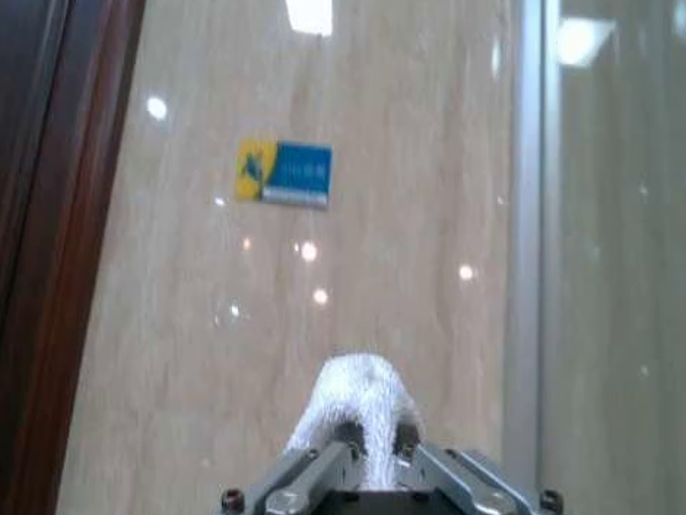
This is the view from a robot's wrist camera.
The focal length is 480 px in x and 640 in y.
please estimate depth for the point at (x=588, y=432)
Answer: About 519 millimetres
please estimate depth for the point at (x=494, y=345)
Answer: About 556 millimetres
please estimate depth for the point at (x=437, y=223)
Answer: About 588 millimetres
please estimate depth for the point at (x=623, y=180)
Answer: About 582 millimetres
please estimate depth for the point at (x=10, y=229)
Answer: About 710 millimetres
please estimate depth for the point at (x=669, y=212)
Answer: About 576 millimetres
